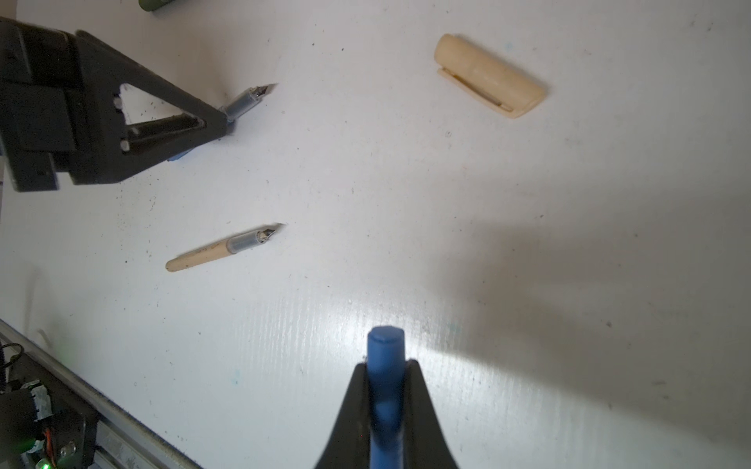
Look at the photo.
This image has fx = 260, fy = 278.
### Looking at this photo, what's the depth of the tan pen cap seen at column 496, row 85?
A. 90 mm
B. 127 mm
B

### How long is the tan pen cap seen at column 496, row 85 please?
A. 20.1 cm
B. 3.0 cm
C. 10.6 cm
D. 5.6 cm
D

